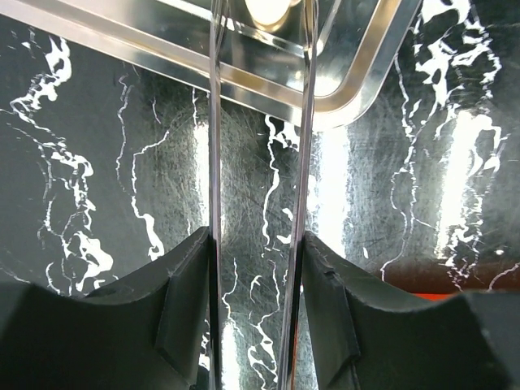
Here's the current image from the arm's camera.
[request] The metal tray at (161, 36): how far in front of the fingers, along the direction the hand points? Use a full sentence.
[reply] The gripper's remaining advance to be level with the metal tray at (161, 36) is 12.5 cm.
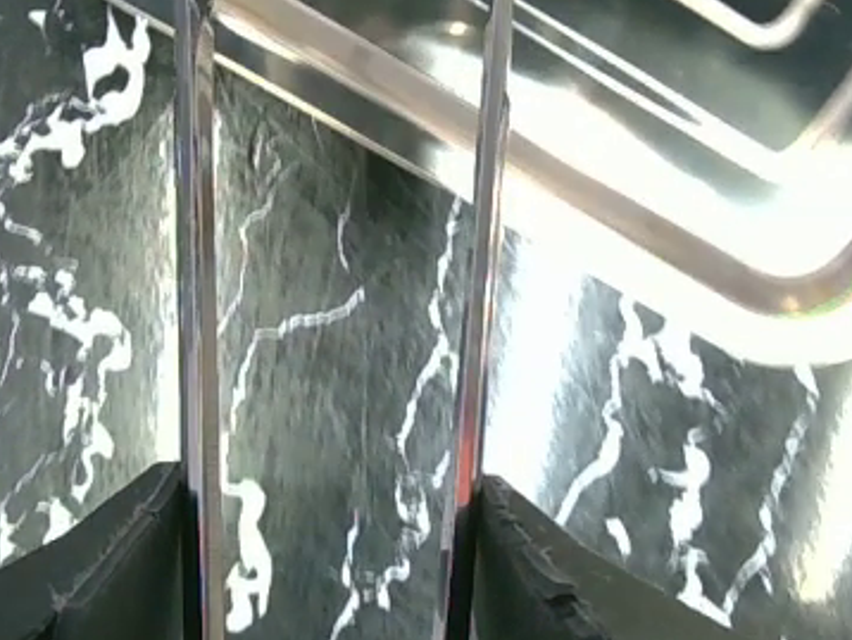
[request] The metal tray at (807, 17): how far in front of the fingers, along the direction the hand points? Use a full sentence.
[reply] The gripper's remaining advance to be level with the metal tray at (807, 17) is 12.4 cm.
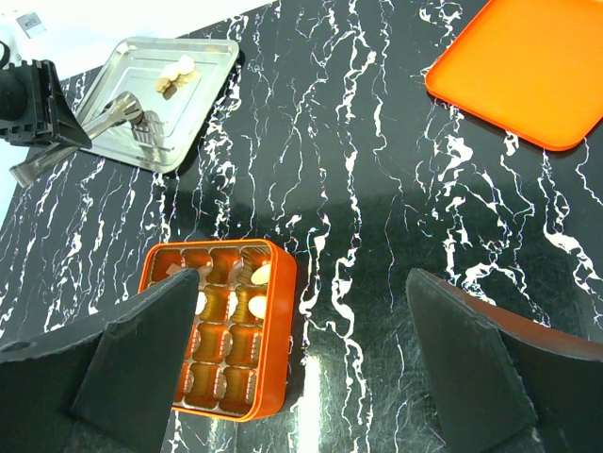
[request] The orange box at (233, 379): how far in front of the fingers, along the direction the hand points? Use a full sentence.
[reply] The gripper's remaining advance to be level with the orange box at (233, 379) is 5.3 cm.
